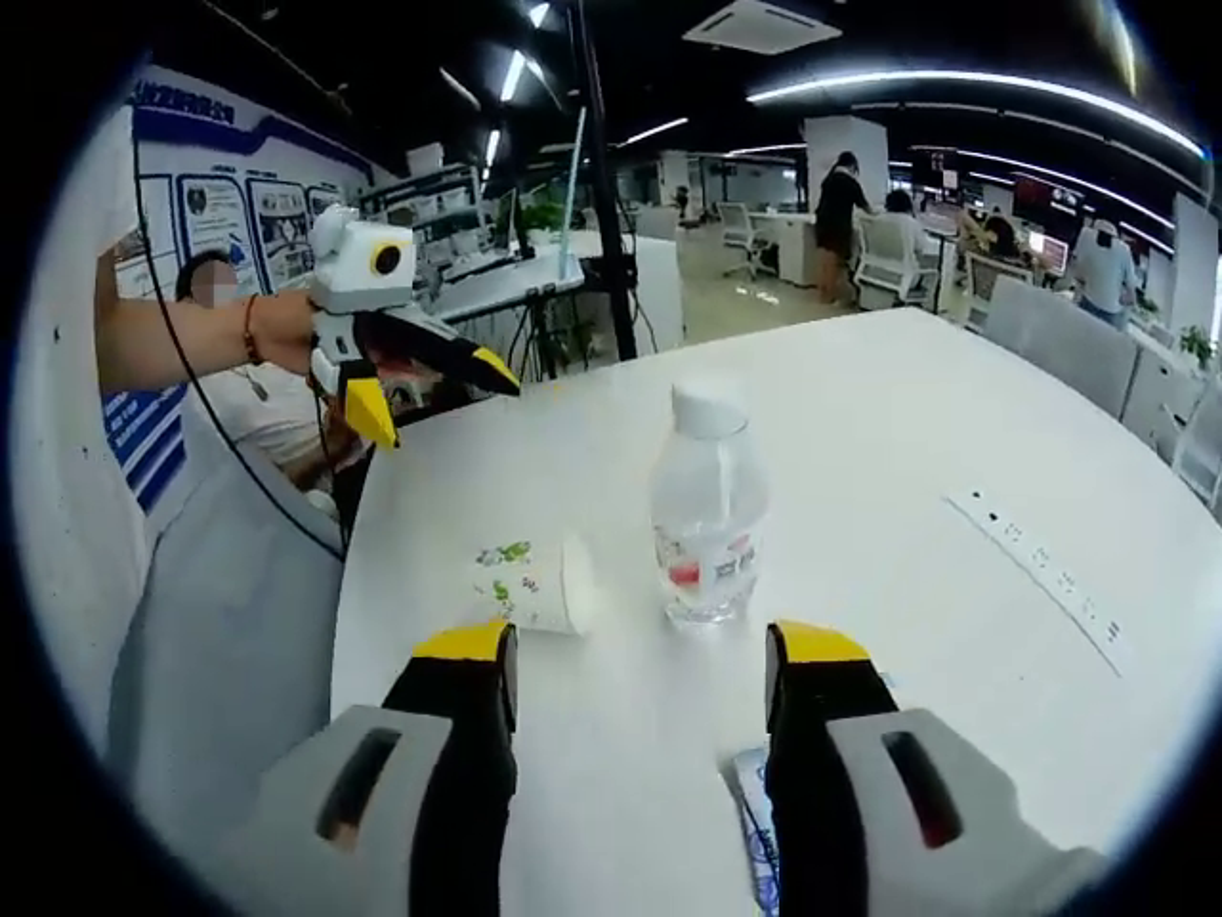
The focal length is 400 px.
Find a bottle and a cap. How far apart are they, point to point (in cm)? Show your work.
Bottle: pixel (707, 488), depth ~ 16.9 cm
Cap: pixel (711, 411), depth ~ 15.3 cm
Offset in the image plane ~ 3.1 cm
Depth offset = 16.9 - 15.3 = 1.6 cm
Distance = sqrt(offset in the image plane**2 + depth offset**2) = sqrt(3.1**2 + 1.6**2) = 3.5 cm
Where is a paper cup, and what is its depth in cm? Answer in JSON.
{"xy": [531, 583], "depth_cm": 22.9}
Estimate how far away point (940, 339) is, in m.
0.632
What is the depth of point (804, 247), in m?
3.470
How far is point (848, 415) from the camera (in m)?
0.440
